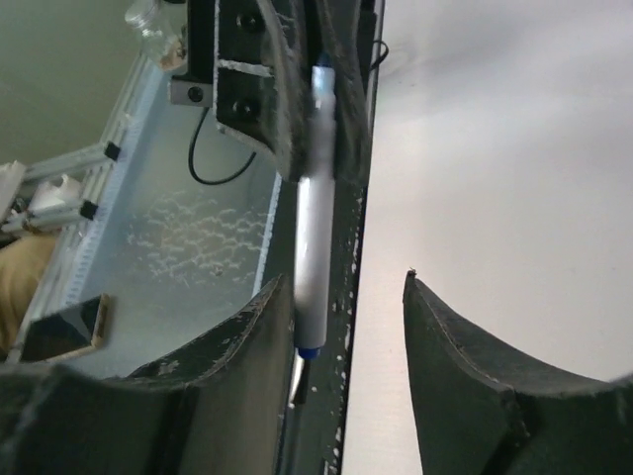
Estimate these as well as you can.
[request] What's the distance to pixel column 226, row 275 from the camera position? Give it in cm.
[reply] ~54 cm
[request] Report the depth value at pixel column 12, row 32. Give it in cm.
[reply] ~164 cm
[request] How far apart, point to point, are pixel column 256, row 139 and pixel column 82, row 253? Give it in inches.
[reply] ~26 in
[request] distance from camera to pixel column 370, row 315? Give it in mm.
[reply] ~420 mm
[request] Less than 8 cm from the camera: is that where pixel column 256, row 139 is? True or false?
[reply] false
